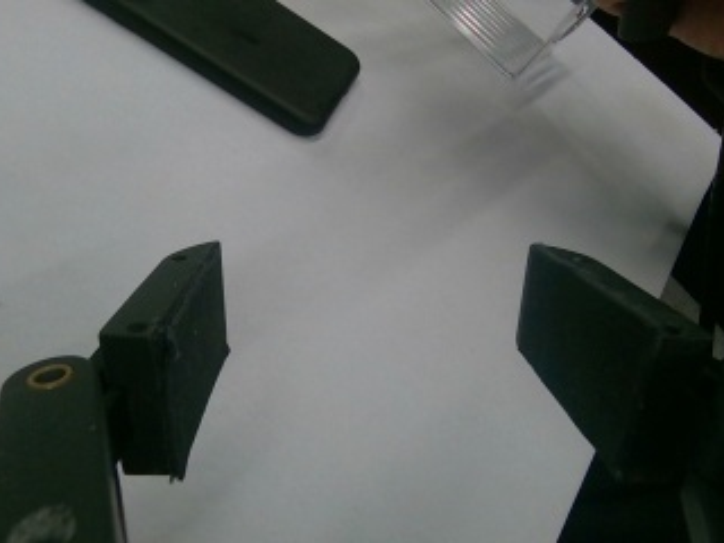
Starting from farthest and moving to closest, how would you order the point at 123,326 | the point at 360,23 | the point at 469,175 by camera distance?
the point at 360,23, the point at 469,175, the point at 123,326

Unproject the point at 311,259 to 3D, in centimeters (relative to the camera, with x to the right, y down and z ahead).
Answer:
(-2.2, -0.5, 20.4)

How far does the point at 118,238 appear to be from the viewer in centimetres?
16.8

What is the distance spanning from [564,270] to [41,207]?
163mm

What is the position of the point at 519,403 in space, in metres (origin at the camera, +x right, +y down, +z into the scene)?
(0.068, 0.058, 0.219)

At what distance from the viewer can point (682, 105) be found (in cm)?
50.7

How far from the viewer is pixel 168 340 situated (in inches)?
2.73

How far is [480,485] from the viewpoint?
7.46 inches

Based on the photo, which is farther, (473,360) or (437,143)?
(437,143)

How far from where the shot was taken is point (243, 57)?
231mm

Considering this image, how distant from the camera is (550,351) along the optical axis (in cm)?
10.1

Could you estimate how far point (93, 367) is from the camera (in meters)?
0.068

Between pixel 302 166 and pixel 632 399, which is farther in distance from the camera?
pixel 302 166

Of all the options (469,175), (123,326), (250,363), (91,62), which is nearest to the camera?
(123,326)

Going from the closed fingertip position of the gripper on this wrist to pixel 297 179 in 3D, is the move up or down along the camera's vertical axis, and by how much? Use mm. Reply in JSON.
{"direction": "up", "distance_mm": 44}

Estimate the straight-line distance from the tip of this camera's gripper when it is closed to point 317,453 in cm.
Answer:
8.1

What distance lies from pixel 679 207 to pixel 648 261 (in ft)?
0.306

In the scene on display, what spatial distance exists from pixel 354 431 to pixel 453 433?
1.73 inches

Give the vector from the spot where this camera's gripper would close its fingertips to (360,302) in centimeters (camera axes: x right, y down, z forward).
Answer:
(-0.2, 1.1, 9.3)

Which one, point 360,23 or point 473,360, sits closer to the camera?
point 473,360

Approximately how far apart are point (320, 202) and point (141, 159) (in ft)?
0.253

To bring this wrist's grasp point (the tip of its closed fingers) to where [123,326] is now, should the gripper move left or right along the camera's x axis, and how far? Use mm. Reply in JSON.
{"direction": "left", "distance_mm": 35}

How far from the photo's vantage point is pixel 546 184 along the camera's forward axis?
0.321 m

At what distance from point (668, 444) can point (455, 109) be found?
268 mm

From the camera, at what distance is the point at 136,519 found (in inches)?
5.15

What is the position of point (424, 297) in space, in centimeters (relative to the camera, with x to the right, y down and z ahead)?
(2.7, 1.2, 22.4)

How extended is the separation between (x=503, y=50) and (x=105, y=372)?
1.290 feet
